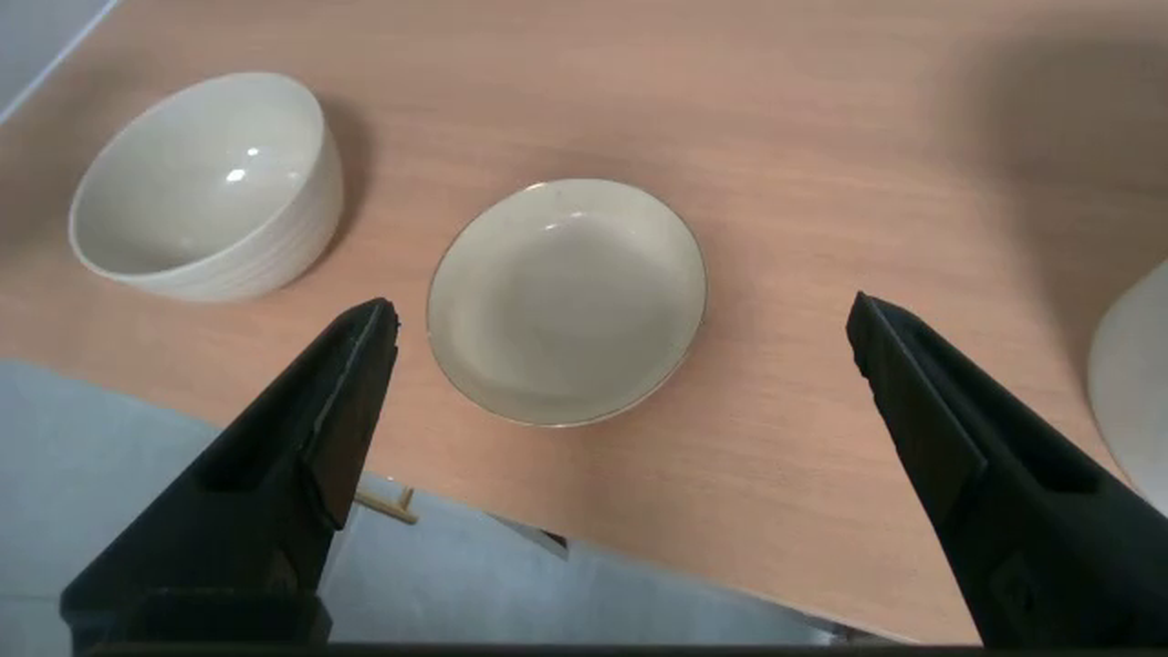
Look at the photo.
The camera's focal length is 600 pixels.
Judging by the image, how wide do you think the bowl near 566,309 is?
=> 14.8 cm.
